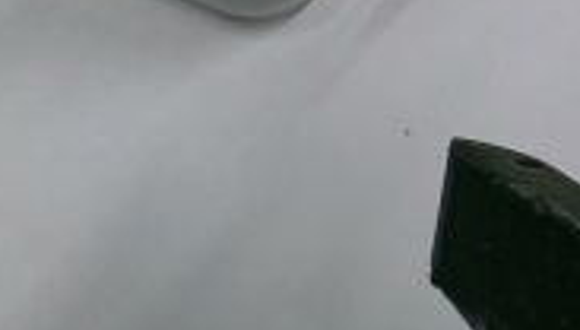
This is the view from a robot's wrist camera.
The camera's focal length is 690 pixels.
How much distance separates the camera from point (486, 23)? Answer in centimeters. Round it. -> 22
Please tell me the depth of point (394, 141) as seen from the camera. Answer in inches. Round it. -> 8
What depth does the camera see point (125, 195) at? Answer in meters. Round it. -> 0.21
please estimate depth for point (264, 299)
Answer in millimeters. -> 183
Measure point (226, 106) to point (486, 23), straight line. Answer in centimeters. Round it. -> 8
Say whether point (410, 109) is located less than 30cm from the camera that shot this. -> Yes
